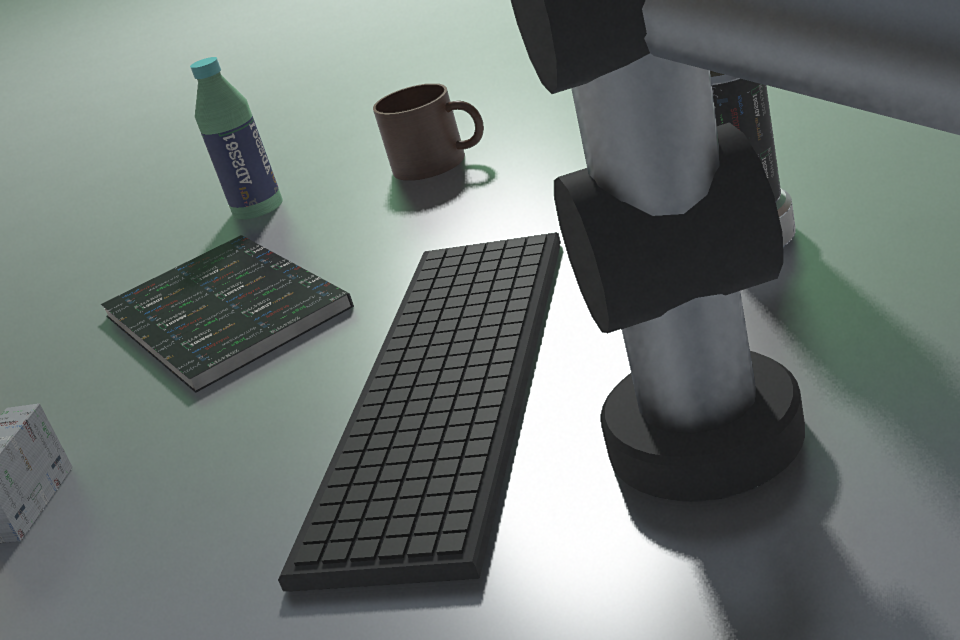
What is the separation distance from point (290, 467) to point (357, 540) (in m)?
0.136

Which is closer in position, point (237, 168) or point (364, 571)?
point (364, 571)

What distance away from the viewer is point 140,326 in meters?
1.115

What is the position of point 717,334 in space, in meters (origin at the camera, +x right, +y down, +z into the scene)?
(0.140, 0.009, 0.699)

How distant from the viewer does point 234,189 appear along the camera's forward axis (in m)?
1.309

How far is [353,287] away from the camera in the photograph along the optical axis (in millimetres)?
1108

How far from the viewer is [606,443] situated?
76.0cm

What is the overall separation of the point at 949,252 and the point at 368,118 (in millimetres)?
827

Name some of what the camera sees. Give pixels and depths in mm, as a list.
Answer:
- book (224,310): 1099 mm
- mug (423,131): 1273 mm

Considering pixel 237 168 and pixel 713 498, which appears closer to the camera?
pixel 713 498

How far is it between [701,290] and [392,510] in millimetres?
251

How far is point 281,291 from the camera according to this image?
1104 mm

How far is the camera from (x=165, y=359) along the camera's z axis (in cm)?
105.3

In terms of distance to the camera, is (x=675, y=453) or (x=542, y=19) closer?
(x=542, y=19)

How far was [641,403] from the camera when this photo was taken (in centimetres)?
74.9

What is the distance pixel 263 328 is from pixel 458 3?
102.8cm

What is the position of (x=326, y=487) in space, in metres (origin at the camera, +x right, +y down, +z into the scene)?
(-0.105, 0.115, 0.814)

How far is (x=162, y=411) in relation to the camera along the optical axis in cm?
99.4
